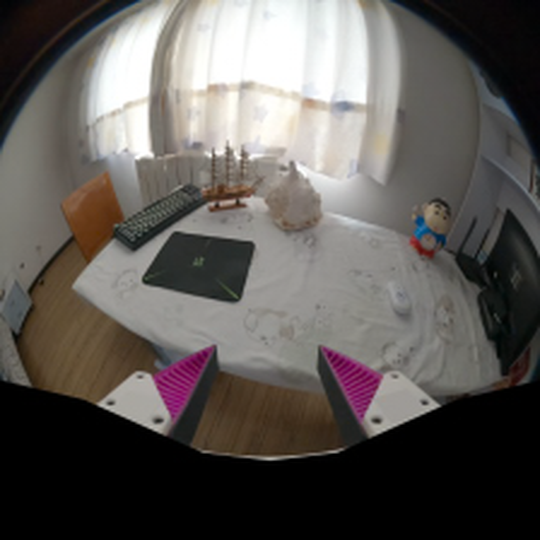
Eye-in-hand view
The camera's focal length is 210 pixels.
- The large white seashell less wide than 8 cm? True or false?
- False
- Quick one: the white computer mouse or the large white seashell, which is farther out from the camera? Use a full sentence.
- Comparing how far the large white seashell and the white computer mouse are from the camera, the farther is the large white seashell.
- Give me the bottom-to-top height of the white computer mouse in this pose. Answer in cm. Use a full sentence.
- In this pose, the height of the white computer mouse is 2.6 cm.
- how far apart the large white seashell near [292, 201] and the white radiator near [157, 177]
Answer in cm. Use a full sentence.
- A string stretched from the large white seashell near [292, 201] to the white radiator near [157, 177] would measure 85.5 cm.
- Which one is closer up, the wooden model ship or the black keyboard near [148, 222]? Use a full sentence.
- Of the wooden model ship and the black keyboard near [148, 222], the one in front from the camera's view is the black keyboard.
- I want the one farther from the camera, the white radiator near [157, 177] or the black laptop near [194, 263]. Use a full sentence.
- In terms of distance to the camera, between the white radiator near [157, 177] and the black laptop near [194, 263] the larger belongs to the white radiator.
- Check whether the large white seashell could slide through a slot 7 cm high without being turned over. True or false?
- False
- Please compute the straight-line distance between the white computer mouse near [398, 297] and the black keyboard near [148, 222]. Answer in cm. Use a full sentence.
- The direct distance between the white computer mouse near [398, 297] and the black keyboard near [148, 222] works out to 72.8 cm.
